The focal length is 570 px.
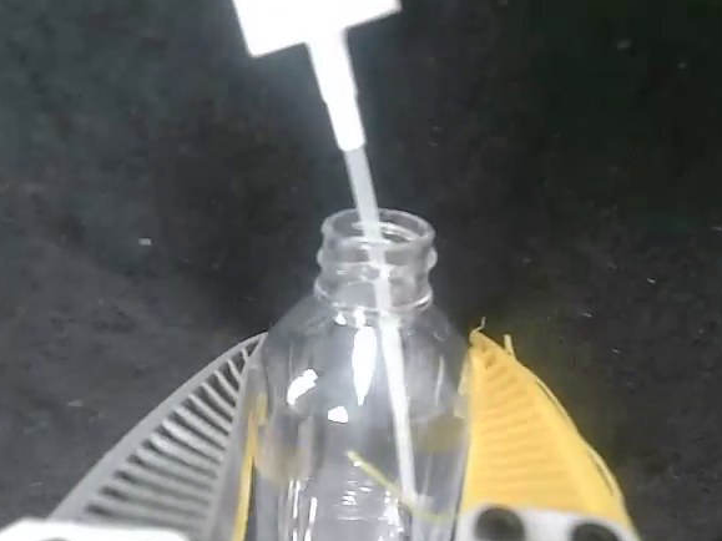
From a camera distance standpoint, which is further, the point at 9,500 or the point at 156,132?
the point at 9,500

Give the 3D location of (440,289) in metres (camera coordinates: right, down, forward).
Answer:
(0.017, 0.004, 0.123)

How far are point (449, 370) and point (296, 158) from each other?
2.02 inches

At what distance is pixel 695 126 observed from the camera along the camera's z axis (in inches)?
4.37

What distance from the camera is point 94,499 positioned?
8.0cm

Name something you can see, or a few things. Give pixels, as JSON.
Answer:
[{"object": "clear bottle", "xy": [357, 439]}]

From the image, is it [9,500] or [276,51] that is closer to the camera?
[276,51]

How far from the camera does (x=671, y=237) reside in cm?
12.1

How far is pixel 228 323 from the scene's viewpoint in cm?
12.3

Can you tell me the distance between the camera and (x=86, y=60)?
0.100m

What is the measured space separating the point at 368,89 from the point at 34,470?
0.120 metres

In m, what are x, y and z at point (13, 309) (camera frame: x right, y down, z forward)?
(-0.073, 0.008, 0.119)

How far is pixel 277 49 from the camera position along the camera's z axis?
101 mm

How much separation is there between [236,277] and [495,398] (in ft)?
0.190

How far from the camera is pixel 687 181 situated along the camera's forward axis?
11.6 centimetres

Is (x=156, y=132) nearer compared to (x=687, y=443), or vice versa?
(x=156, y=132)

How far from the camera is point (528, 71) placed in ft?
0.344

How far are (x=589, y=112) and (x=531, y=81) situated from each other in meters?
0.013
